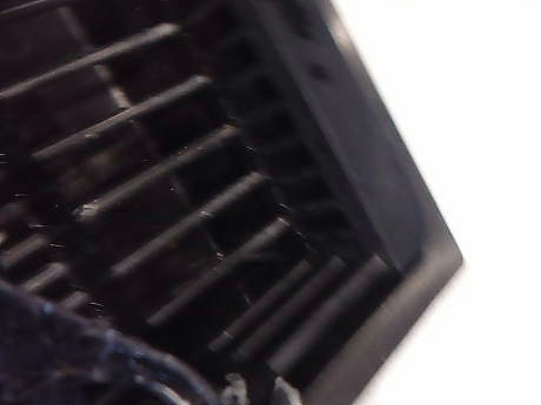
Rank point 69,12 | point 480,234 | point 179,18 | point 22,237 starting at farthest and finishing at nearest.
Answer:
point 480,234 > point 179,18 > point 69,12 > point 22,237

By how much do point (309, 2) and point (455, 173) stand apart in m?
0.136

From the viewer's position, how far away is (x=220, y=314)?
0.970 ft

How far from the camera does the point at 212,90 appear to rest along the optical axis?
307 millimetres

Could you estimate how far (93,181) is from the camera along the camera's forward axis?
0.890 ft

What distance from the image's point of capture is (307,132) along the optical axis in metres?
0.269

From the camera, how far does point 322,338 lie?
0.828ft

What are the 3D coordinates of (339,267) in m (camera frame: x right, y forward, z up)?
(0.038, 0.291, -0.035)

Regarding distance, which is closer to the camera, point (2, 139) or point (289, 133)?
point (2, 139)

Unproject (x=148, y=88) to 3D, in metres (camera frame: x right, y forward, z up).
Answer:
(-0.065, 0.293, 0.062)

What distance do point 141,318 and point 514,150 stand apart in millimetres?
264

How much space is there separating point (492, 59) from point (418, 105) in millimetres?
80

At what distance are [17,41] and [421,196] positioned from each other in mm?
215

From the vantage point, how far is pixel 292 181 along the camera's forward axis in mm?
301

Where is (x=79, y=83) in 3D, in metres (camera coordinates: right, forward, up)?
(-0.094, 0.272, 0.059)

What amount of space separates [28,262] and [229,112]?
130 mm

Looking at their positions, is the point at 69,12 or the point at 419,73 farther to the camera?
the point at 419,73

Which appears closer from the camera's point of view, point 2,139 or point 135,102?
point 2,139

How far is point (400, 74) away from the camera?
304 millimetres

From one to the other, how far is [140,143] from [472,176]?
0.200 metres

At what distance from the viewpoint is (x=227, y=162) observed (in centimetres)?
31.5

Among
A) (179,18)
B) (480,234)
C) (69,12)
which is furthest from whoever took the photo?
(480,234)

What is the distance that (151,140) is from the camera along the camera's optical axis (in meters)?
0.291
